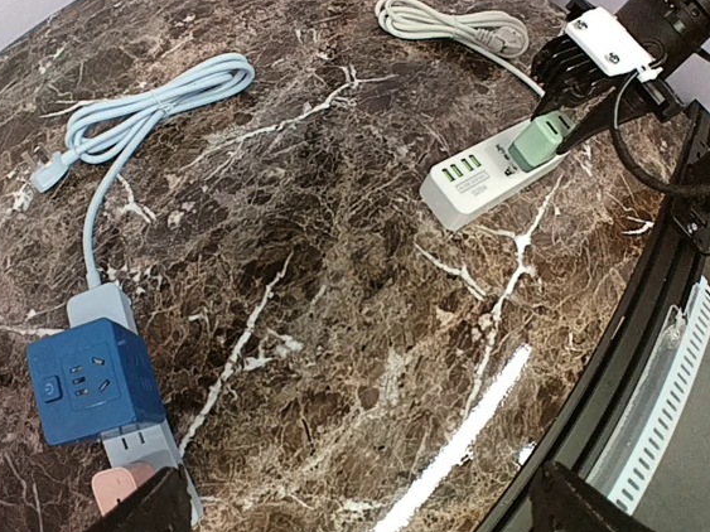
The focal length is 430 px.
### vector from the fingertips to the dark blue cube socket, camera axes (x forward, y left, z up), in m?
(0.100, 0.139, -0.005)

### Give the plug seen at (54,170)'s location relative to the fingertip point as (x, y, z) in m; axes follow the camera with x forward, y left, z up.
(0.202, 0.253, 0.133)

